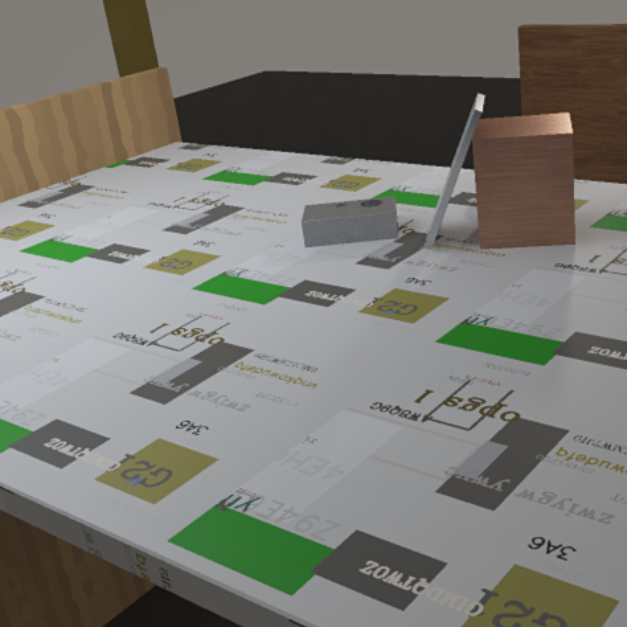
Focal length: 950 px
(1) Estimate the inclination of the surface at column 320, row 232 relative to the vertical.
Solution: about 0°
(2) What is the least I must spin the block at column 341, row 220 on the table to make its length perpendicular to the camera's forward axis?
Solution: about 4°
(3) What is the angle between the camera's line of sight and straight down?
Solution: about 67°
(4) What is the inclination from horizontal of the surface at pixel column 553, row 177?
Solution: about 90°
